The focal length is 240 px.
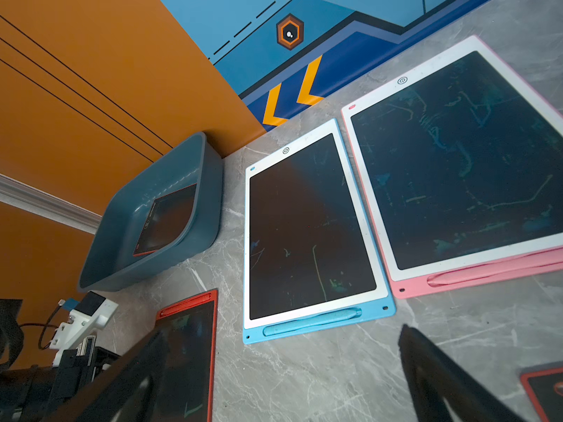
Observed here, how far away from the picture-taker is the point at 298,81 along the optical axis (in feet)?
1.437

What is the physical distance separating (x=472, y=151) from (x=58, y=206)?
3.054ft

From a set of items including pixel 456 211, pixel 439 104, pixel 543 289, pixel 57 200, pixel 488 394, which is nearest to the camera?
pixel 488 394

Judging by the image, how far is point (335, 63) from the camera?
1.360 feet

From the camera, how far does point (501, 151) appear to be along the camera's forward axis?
0.772 feet

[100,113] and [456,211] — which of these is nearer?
[456,211]

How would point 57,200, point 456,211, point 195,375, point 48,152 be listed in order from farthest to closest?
point 57,200
point 48,152
point 195,375
point 456,211

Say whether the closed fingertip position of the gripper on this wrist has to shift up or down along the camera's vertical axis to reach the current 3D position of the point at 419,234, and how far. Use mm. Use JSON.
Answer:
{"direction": "up", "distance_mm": 26}

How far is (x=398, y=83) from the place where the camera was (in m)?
0.346

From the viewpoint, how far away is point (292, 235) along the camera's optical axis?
33.8cm

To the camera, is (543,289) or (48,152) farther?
(48,152)

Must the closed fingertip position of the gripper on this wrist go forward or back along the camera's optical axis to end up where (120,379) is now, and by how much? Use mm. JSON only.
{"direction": "back", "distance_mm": 25}

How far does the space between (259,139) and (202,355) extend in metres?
0.368

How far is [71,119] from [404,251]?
2.082ft

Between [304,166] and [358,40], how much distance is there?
218mm

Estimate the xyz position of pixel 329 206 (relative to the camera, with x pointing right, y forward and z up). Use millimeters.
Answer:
(66, 323, 6)

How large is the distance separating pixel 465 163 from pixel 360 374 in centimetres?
22.9

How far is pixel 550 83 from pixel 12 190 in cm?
102.3

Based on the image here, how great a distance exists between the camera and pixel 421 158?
0.915ft

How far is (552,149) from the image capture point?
0.699 ft

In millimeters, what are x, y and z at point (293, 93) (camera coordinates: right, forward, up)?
(24, 456, 215)

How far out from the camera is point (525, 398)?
168mm

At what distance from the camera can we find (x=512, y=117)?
24.2 cm

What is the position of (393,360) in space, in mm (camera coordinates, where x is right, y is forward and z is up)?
(103, 218, -128)

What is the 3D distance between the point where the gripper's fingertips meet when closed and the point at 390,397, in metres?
0.179

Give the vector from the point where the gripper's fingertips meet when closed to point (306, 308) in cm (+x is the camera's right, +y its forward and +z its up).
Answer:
(2.8, 18.5, -5.9)

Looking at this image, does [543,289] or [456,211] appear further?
[456,211]
